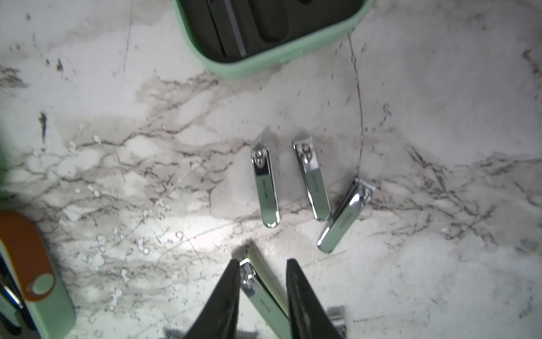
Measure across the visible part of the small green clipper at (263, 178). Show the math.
Actual size ~ 5.9 cm
Edge pixels: (257, 138), (271, 227)
Apparent size = sqrt((271 - 257)**2 + (227 - 138)**2) = 90 px
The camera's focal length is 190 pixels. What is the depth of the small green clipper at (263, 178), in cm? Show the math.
Distance from the camera = focal length * actual size / apparent size = 190 * 5.9 / 90 = 12.5 cm
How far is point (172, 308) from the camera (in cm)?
14.8
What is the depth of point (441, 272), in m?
0.141
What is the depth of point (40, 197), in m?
0.137
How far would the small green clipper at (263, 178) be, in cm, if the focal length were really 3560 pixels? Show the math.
Distance from the camera = focal length * actual size / apparent size = 3560 * 5.9 / 90 = 233.4 cm
